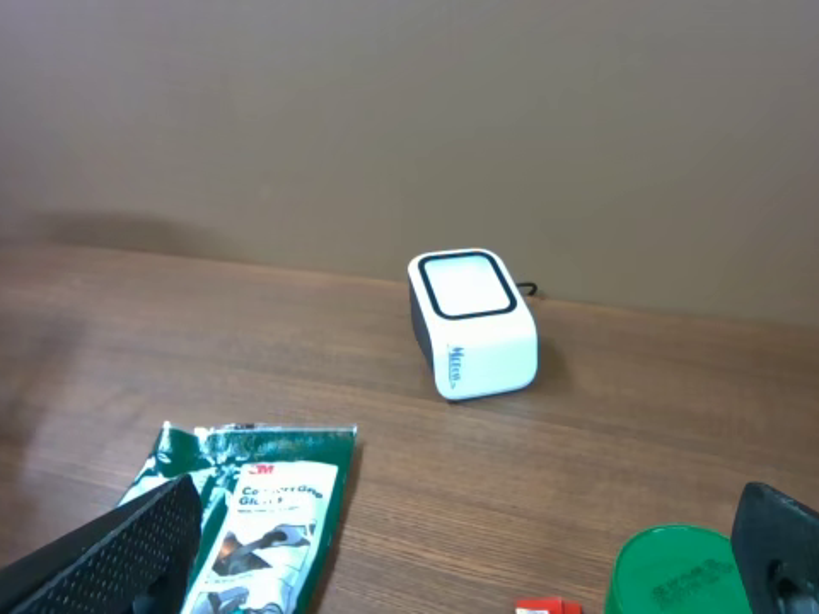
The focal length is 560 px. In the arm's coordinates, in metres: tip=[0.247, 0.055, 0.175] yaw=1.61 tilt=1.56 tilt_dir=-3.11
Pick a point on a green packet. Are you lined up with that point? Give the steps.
Green packet: at (270, 469)
Spot straight below the gripper: below the image
Error right in the image ≈ -0.124 m
Error up in the image ≈ 0.205 m
Image right, in the arm's axes = (cos(yaw), sin(yaw)) = (cos(1.61), sin(1.61)) = (-0.039, 0.999)
Image up, in the arm's axes = (-sin(yaw), cos(yaw)) = (-0.999, -0.039)
Move = error right · image right + error up · image up = -0.124 · (-0.039, 0.999) + 0.205 · (-0.999, -0.039) = (-0.200, -0.132) m
Target = tip + move = (0.247, 0.055) + (-0.200, -0.132) = (0.047, -0.077) m
Distance to move = √((-0.200)² + (-0.132)²) = 0.240 m
Lined up (within 0.02 m)? 0.240 ≥ 0.02, so no
